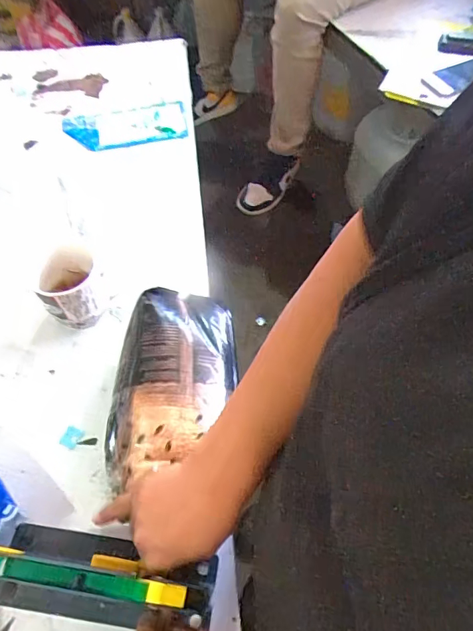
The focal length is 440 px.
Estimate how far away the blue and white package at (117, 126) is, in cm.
81.6
